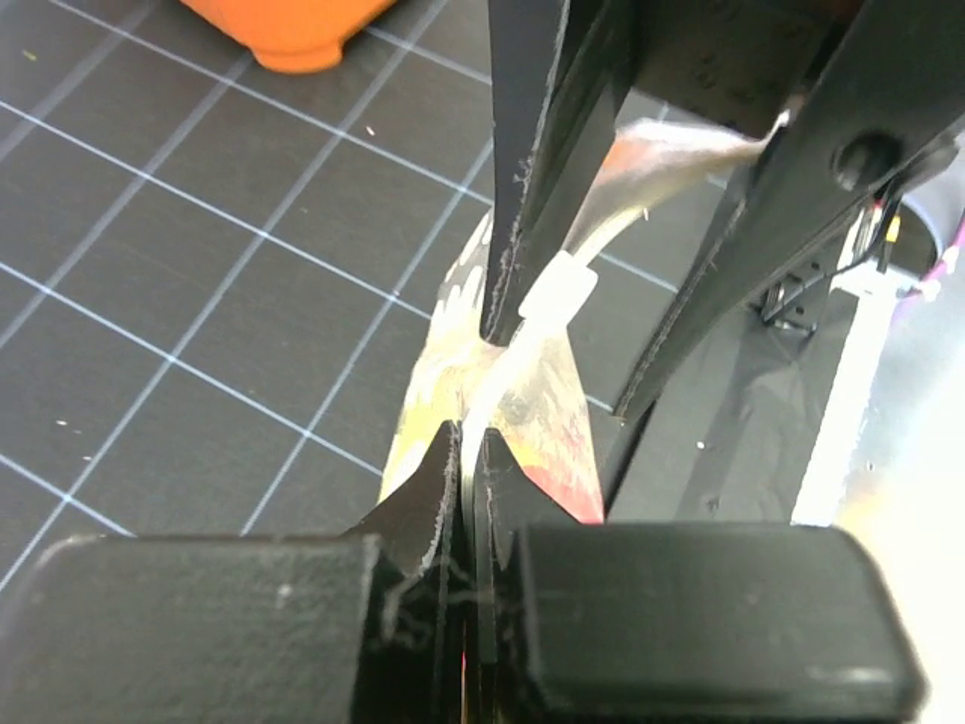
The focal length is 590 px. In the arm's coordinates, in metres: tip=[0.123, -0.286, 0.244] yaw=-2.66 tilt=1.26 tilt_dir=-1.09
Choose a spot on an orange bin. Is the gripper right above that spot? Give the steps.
Orange bin: at (293, 36)
Spot straight below the gripper: (470, 437)
Error right in the image ≈ -0.133 m
Error up in the image ≈ 0.354 m
Image right, in the arm's axes = (cos(yaw), sin(yaw)) = (cos(-2.66), sin(-2.66)) = (-0.886, -0.463)
Image up, in the arm's axes = (-sin(yaw), cos(yaw)) = (0.463, -0.886)
Move = error right × image right + error up × image up = -0.133 × (-0.886, -0.463) + 0.354 × (0.463, -0.886) = (0.282, -0.252) m
Target = tip + move = (0.123, -0.286) + (0.282, -0.252) = (0.405, -0.538) m
Distance to move = √(0.282² + (-0.252)²) = 0.378 m
Lined up (within 0.02 m)? 0.378 ≥ 0.02, so no
